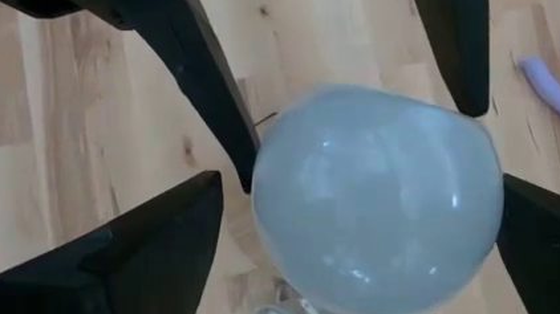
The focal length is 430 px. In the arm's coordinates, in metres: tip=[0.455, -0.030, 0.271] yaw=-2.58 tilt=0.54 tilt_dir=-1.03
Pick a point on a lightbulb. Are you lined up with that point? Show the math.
Lightbulb: at (373, 204)
Where the gripper would land: (357, 183)
Gap right in the picture ≈ 0.001 m
Gap up in the picture ≈ -0.004 m
Picture right, in the arm's axes = (cos(yaw), sin(yaw)) = (cos(-2.58), sin(-2.58)) = (-0.846, -0.533)
Picture up, in the arm's axes = (-sin(yaw), cos(yaw)) = (0.533, -0.846)
Move = gap right × picture right + gap up × picture up = 0.001 × (-0.846, -0.533) + (-0.004) × (0.533, -0.846) = (-0.003, 0.003) m
New position = tip + move = (0.455, -0.030) + (-0.003, 0.003) = (0.452, -0.027) m
Distance to move = √((-0.003)² + 0.003²) = 0.004 m
Lined up (within 0.02 m)? 0.004 < 0.02, so yes
